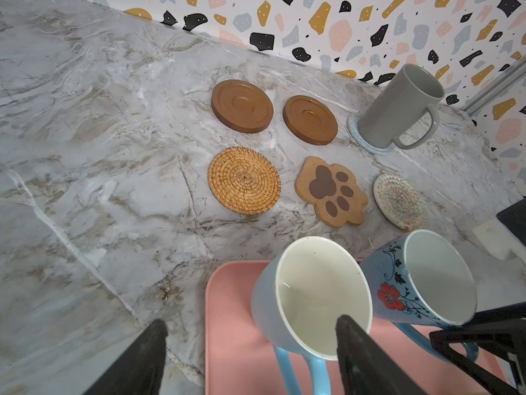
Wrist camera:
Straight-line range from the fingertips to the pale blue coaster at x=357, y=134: 0.446 m.
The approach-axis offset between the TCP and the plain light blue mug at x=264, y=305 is 0.067 m.
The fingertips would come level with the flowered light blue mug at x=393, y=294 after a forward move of 0.082 m.
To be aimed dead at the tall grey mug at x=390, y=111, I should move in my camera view up.
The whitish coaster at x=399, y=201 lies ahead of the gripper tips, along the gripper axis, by 0.288 m.
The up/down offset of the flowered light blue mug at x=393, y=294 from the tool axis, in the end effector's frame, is 0.073 m down.
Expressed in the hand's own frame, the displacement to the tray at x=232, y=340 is 0.019 m to the left, 0.136 m down and 0.084 m forward.
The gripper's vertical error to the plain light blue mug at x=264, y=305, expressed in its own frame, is 0.067 m down.
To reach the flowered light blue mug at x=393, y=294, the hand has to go right.
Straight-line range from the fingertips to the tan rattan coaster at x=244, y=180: 0.239 m.
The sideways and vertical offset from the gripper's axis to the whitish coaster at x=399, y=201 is 0.257 m to the right and 0.092 m down.
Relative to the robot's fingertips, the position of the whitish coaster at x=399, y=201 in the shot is higher.
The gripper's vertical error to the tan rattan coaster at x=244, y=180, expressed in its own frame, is 0.035 m down.
